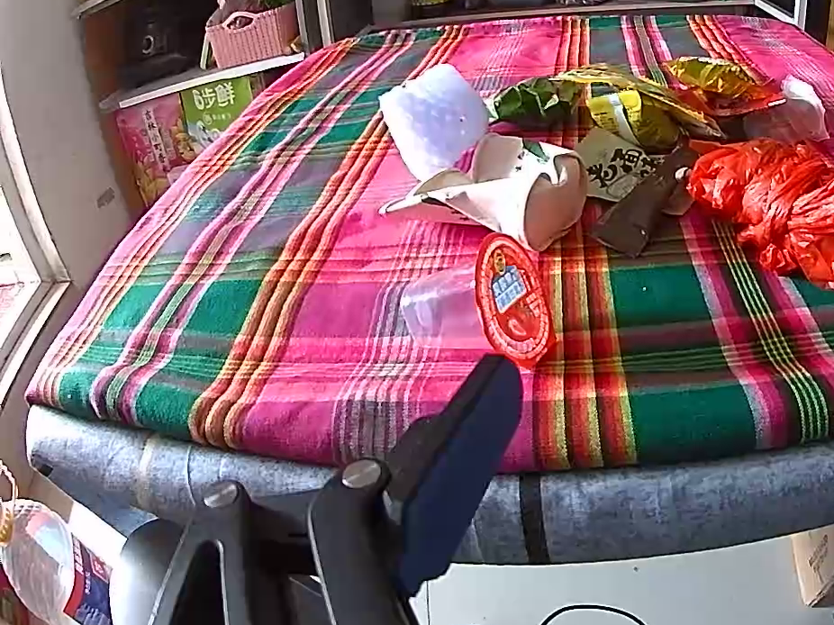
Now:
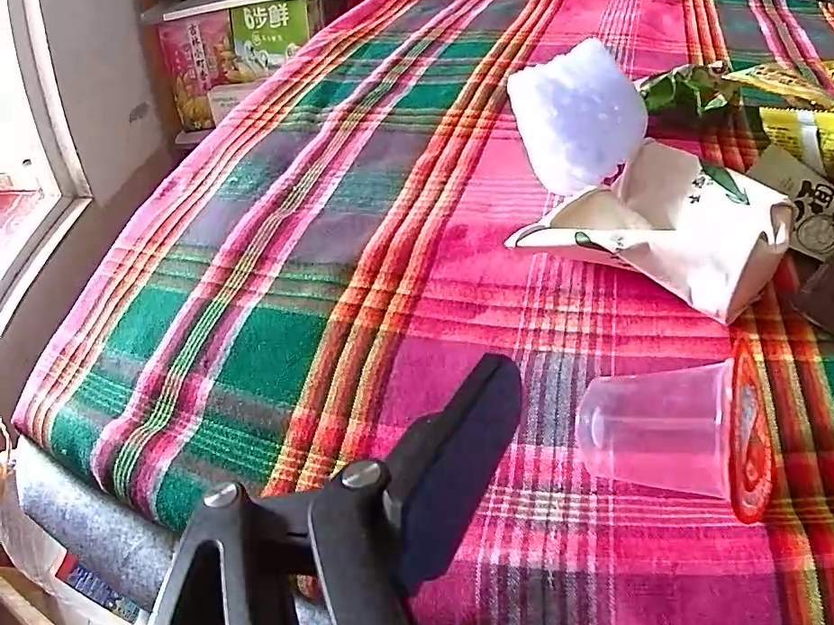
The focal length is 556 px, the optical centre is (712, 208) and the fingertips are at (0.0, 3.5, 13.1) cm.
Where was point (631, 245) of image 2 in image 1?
[455, 196]
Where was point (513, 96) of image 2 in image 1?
[384, 112]
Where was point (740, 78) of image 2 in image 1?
[568, 78]
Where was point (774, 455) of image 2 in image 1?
[553, 331]
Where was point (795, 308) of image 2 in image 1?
[594, 237]
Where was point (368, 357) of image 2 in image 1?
[287, 298]
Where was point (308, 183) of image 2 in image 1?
[252, 202]
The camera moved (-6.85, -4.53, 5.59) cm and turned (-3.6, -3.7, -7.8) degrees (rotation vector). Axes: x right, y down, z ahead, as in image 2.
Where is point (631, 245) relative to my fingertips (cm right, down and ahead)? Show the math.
Match in image 1: (455, 196)
Lens distortion: too large to triangulate
Estimated depth ~ 17.2 cm
Right of the camera = (x - centre x) * depth / focal length = (631 - 712) * 17.2 / 556 = -2.5 cm
Down from the camera = (y - centre y) * depth / focal length = (245 - 208) * 17.2 / 556 = 1.1 cm
From the fingertips = (right, down, depth) - fingertips = (-2.5, 1.1, 17.2) - (0.0, 3.5, 13.1) = (-2.5, -2.4, 4.1) cm
Between the fingers? no
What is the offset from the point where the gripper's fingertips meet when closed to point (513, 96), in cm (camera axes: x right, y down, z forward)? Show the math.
Match in image 1: (384, 112)
Lens distortion: too large to triangulate
Estimated depth ~ 19.7 cm
Right of the camera ~ -7.5 cm
Down from the camera ~ -4.2 cm
From the fingertips = (right, down, depth) - fingertips = (-7.5, -4.2, 19.7) - (0.0, 3.5, 13.1) = (-7.5, -7.7, 6.6) cm
Between the fingers? no
